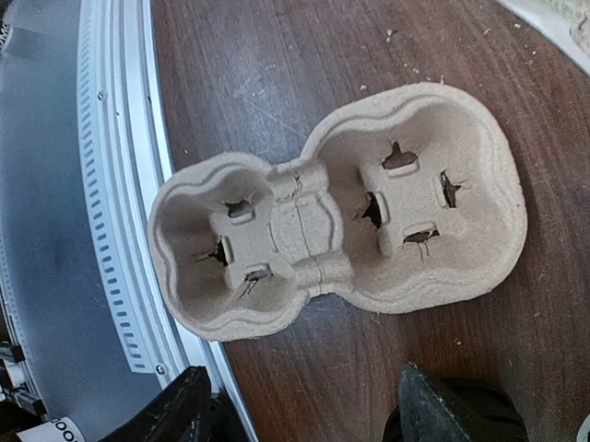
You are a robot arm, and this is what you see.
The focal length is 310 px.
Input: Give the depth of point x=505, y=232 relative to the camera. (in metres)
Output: roughly 0.124 metres
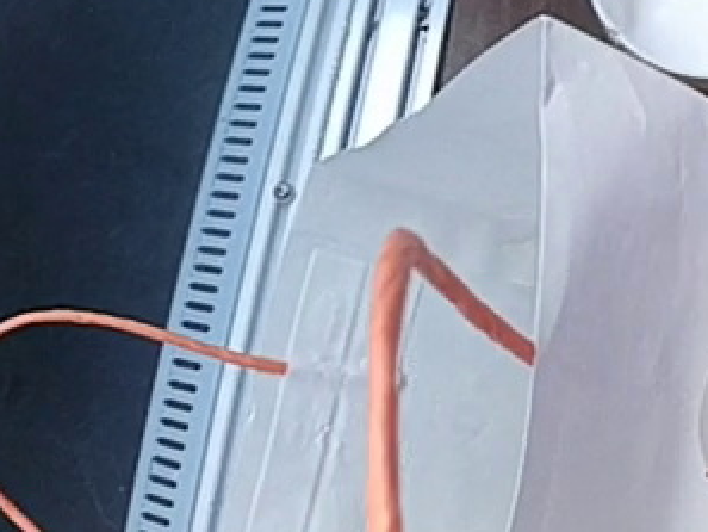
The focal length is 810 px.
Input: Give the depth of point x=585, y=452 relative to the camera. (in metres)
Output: roughly 0.156 metres
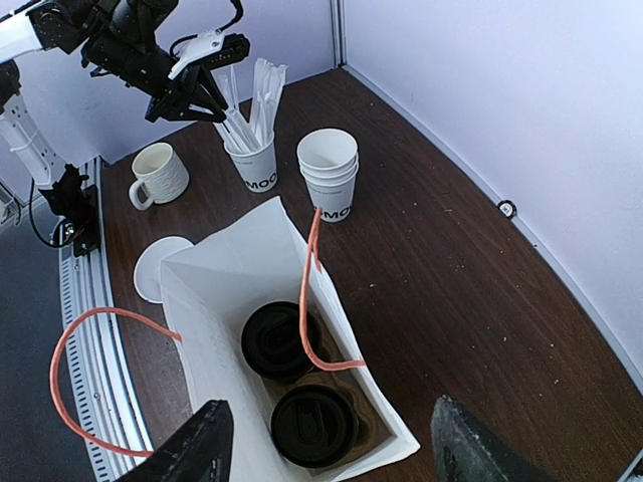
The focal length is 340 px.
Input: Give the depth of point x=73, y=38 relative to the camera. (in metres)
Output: roughly 0.251 metres
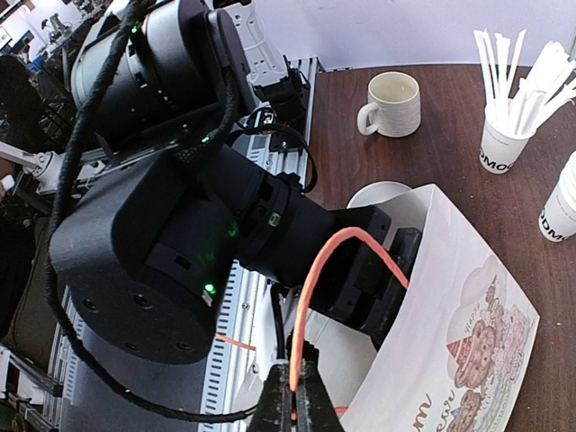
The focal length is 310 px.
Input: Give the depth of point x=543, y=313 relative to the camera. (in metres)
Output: roughly 0.326 metres
